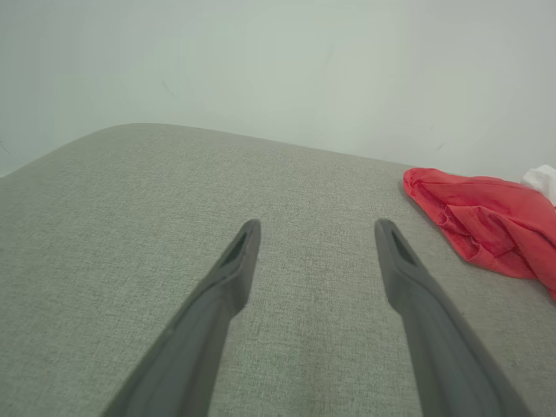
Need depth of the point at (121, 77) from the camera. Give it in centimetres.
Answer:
60
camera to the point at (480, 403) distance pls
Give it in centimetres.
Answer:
4
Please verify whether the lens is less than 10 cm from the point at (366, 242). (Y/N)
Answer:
N
